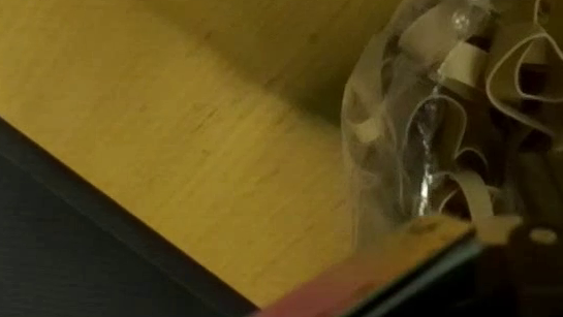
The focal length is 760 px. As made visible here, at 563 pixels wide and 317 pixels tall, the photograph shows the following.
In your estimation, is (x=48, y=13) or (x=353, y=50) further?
(x=48, y=13)

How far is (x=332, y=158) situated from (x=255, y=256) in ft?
0.312

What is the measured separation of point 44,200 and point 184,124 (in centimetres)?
12.2

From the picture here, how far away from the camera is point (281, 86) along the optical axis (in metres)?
0.441

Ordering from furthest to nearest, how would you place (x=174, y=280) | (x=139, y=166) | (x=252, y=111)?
(x=174, y=280), (x=139, y=166), (x=252, y=111)

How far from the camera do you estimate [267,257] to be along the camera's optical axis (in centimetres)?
50.6

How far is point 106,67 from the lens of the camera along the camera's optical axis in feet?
1.536

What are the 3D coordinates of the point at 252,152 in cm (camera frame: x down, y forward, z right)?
(-0.4, 46.9, -1.6)

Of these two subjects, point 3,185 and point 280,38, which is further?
point 3,185

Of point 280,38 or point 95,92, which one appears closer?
point 280,38

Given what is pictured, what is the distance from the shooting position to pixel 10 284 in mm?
554

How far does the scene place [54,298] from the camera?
1.825ft

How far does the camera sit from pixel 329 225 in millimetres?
482

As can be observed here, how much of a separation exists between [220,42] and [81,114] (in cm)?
10.7

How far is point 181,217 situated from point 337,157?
11.6 centimetres

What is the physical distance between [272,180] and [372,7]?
0.131m

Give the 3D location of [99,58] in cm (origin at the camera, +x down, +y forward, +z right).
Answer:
(-5.9, 46.7, -10.4)

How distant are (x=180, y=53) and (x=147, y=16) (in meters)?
0.027

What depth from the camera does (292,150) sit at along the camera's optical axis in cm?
46.0

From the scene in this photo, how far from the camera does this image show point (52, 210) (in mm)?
535

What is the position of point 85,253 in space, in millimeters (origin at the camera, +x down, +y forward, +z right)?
(63, 543, -128)

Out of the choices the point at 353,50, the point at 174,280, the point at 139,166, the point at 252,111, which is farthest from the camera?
the point at 174,280

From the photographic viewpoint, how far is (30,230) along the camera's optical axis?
541mm
